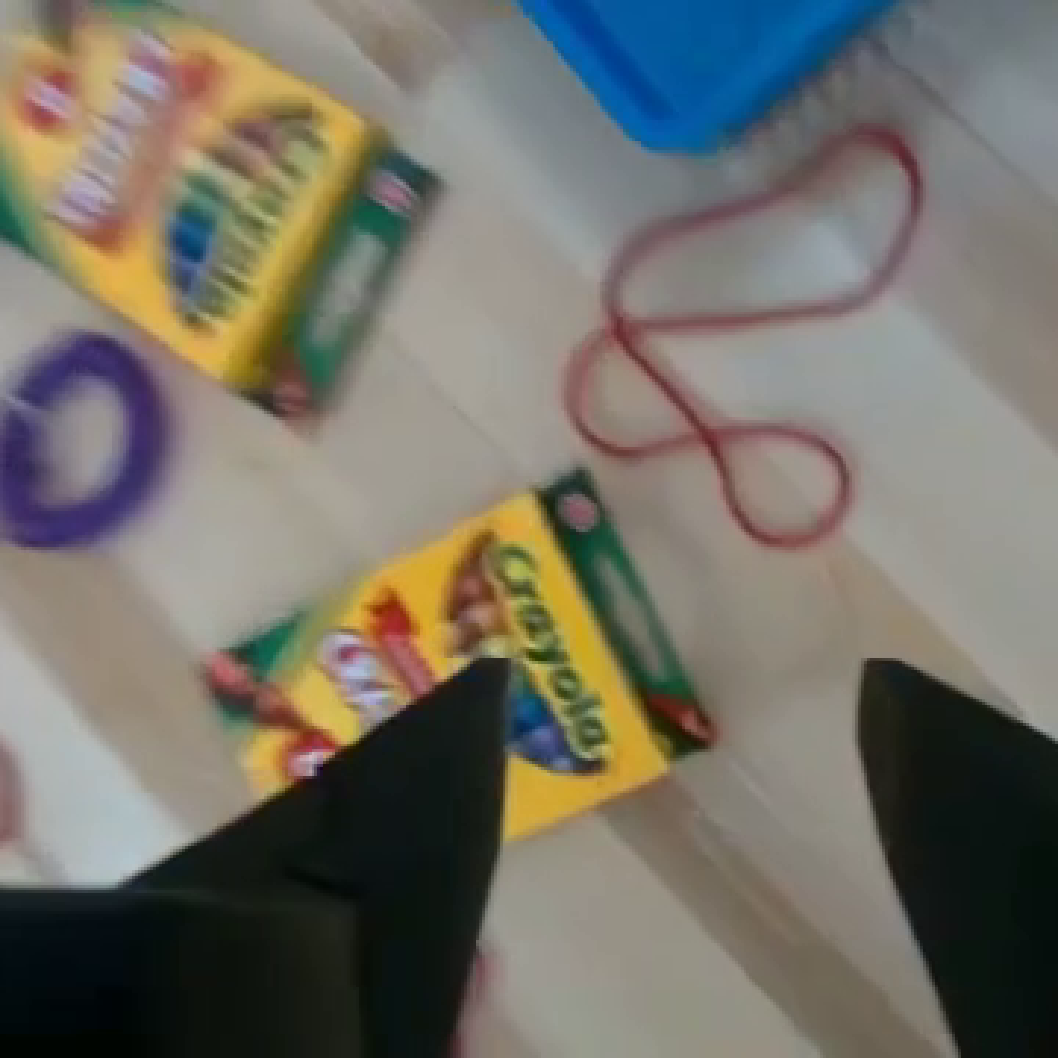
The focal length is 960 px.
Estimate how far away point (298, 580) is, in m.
0.24
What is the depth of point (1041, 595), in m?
0.21
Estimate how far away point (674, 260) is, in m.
0.22
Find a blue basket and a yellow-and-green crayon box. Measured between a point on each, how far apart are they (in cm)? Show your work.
Blue basket: at (689, 63), depth ≈ 16.3 cm
Yellow-and-green crayon box: at (192, 180), depth ≈ 22.9 cm
Difference across the image ≈ 11.3 cm
Depth difference = 22.9 − 16.3 = 6.6 cm
Distance = √(difference across the image² + depth difference²) = √(11.3² + 6.6²) = 13.1 cm
